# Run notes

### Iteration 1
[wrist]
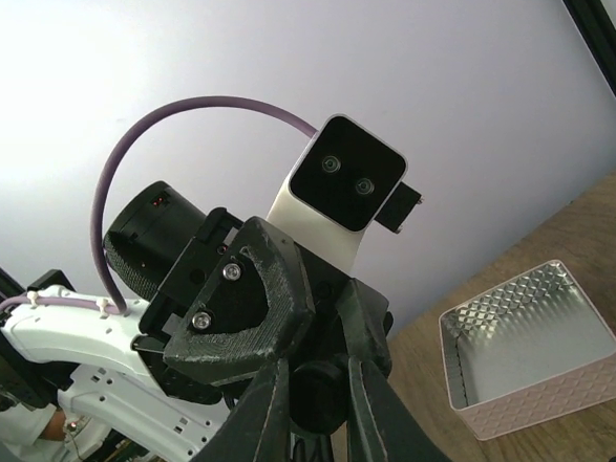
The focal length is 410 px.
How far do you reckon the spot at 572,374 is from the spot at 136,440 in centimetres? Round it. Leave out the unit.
44

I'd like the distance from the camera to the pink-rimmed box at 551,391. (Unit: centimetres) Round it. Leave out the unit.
38

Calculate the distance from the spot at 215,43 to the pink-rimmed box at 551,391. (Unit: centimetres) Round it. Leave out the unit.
63


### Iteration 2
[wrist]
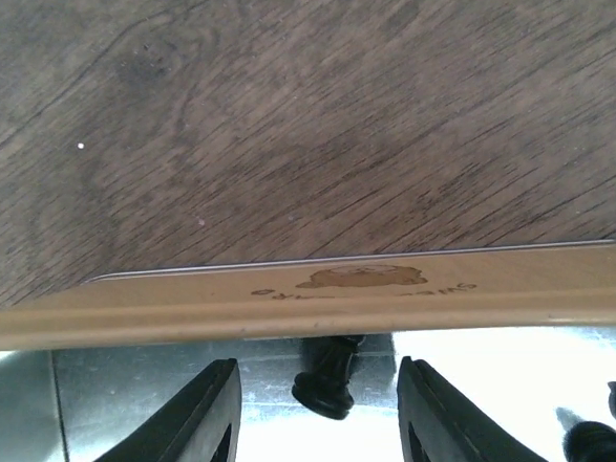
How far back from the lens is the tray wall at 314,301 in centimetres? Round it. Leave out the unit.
6

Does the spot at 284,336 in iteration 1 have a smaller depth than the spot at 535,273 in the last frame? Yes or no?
No

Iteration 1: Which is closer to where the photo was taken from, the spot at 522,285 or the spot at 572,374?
spot at 572,374

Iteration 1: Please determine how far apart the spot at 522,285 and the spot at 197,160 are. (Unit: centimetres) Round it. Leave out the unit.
51

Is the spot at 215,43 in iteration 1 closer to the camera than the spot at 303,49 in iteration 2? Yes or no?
No

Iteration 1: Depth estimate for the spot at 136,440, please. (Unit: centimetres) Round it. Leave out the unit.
43

